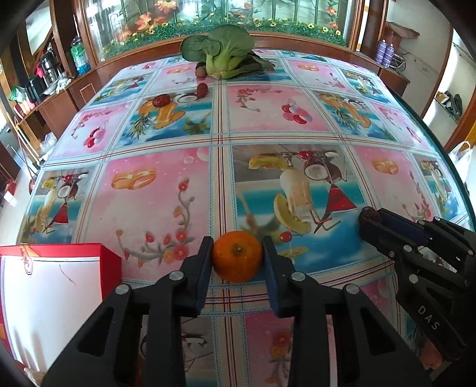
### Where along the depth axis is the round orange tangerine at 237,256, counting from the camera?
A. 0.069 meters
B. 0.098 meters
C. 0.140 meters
B. 0.098 meters

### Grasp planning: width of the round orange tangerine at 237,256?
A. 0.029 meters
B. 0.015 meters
A. 0.029 meters

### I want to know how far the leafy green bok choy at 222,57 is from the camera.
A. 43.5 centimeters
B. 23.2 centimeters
B. 23.2 centimeters

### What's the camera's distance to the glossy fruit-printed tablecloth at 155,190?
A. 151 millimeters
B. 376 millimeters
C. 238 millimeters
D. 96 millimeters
A. 151 millimeters

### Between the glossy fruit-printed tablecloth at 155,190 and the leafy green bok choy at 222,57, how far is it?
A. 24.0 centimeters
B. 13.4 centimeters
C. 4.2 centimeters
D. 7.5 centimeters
A. 24.0 centimeters

